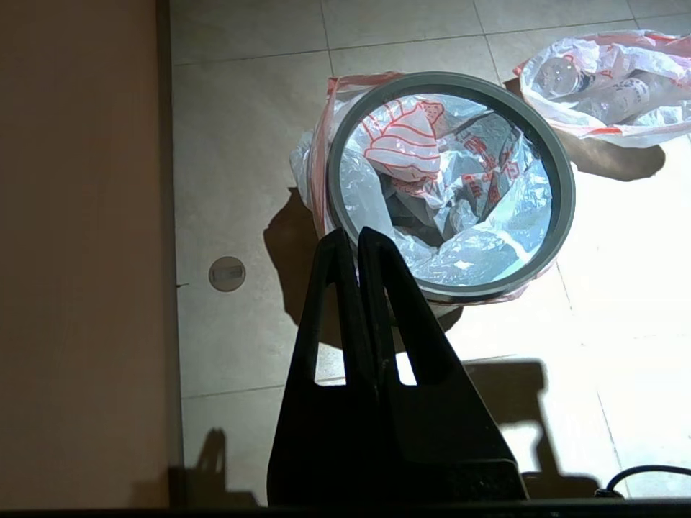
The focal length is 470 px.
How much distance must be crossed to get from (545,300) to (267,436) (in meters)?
0.472

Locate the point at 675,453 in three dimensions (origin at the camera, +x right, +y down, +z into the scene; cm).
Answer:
(46.3, 27.5, 68.5)

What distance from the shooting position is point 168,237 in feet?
2.389

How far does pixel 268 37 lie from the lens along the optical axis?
0.886 meters

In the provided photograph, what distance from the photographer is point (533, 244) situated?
0.516 m

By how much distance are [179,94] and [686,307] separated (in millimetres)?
915

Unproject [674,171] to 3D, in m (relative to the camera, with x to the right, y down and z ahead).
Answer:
(0.555, -0.148, 0.832)

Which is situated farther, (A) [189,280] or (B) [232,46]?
(B) [232,46]

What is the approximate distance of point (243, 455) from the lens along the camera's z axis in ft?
2.128

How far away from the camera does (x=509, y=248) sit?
1.717 feet

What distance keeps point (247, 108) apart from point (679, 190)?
752mm

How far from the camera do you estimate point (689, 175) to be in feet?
2.727

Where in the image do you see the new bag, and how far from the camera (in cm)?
(463,208), 59.5 cm

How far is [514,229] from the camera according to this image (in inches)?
21.06

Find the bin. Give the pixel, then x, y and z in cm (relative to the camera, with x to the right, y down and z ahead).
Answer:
(561, 216), at (22.5, -4.5, 50.9)

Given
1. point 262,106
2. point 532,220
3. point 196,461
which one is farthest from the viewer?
point 262,106

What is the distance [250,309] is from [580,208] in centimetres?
57.2

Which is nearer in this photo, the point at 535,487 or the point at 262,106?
the point at 535,487

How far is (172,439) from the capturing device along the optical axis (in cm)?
63.4
